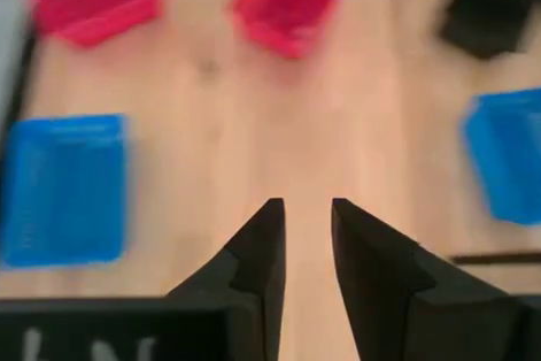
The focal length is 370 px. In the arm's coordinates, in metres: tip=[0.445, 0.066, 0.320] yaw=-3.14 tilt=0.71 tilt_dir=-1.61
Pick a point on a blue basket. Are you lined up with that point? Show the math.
Blue basket: pixel (64, 206)
Spot straight below the gripper: (270, 269)
Error right in the picture: about -0.236 m
Error up in the picture: about 0.065 m
Picture right, in the arm's axes = (cos(yaw), sin(yaw)) = (cos(-3.14), sin(-3.14)) = (-1.000, -0.002)
Picture up, in the arm's axes = (-sin(yaw), cos(yaw)) = (0.002, -1.000)
Move = error right * picture right + error up * picture up = -0.236 * (-1.000, -0.002) + 0.065 * (0.002, -1.000) = (0.236, -0.065) m
Target = tip + move = (0.445, 0.066) + (0.236, -0.065) = (0.681, 0.001) m
Distance to move = sqrt(0.236^2 + (-0.065)^2) = 0.245 m
Lined up (within 0.02 m)? 0.245 >= 0.02, so no
